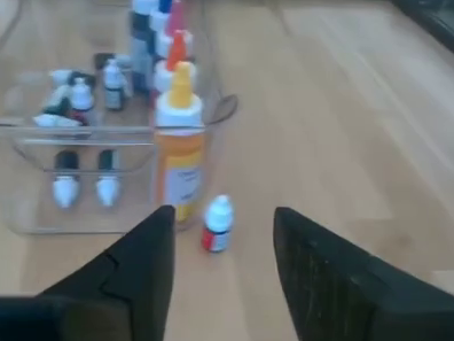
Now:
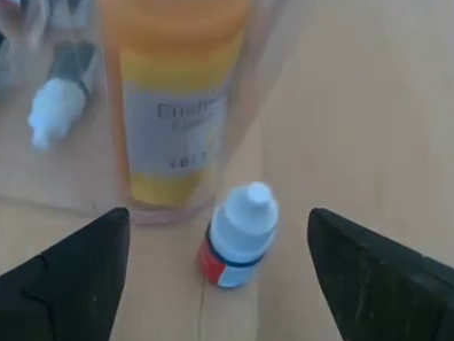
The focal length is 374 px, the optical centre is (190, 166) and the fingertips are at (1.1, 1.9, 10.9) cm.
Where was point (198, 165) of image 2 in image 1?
[195, 197]
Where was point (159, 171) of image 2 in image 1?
[179, 202]
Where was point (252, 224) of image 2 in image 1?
[224, 210]
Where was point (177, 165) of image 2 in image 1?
[185, 198]
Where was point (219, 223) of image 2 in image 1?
[209, 214]
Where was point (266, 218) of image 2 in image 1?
[229, 207]
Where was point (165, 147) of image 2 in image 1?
[183, 188]
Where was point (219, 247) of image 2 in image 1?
[212, 226]
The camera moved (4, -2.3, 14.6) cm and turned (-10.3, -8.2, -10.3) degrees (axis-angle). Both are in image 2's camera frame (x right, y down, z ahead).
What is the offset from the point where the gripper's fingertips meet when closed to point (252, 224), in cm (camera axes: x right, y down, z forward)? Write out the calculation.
Match in image 1: (224, 210)
Lens distortion: small
Without the rotation = (224, 210) rotated by (10.3, 8.2, 10.3) degrees = (276, 153)
Shift in y = 153 − 224 = -71 px
Pixels from centre = 153 − 166 = -13 px
Depth = (focal length × move down − pixels from centre × move ahead) ÷ shift = (374 × (-2.3) − (-13) × 14.6) ÷ (-71) = (-860.2 − (-189.8)) ÷ (-71) = -670.4 ÷ (-71) = 9.4 cm
Right of the camera = (x − centre x) × depth ÷ focal length = (252 − 190) × 9.4 ÷ 374 = 1.6 cm
Down from the camera = (y − centre y) × depth ÷ focal length = (224 − 166) × 9.4 ÷ 374 = 1.5 cm
From the fingertips = (right, down, depth) − fingertips = (1.6, 1.5, 9.4) − (1.1, 1.9, 10.9) = (0.5, -0.4, -1.5) cm
Would closing now pinch that exact spot? yes
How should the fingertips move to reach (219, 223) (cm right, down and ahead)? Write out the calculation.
Match in image 1: (209, 214)
Lens distortion: small
Without the rotation = (209, 214) rotated by (10.3, 8.2, 10.3) degrees = (260, 154)
Shift in y = 154 − 223 = -69 px
Pixels from centre = 154 − 166 = -12 px
Depth = (focal length × move down − pixels from centre × move ahead) ÷ shift = (374 × (-2.3) − (-12) × 14.6) ÷ (-69) = (-860.2 − (-175.2)) ÷ (-69) = -685 ÷ (-69) = 9.9 cm
Right of the camera = (x − centre x) × depth ÷ focal length = (219 − 190) × 9.9 ÷ 374 = 0.8 cm
Down from the camera = (y − centre y) × depth ÷ focal length = (223 − 166) × 9.9 ÷ 374 = 1.5 cm
From the fingertips = (right, down, depth) − fingertips = (0.8, 1.5, 9.9) − (1.1, 1.9, 10.9) = (-0.3, -0.4, -1.0) cm
Would closing now pinch that exact spot? yes
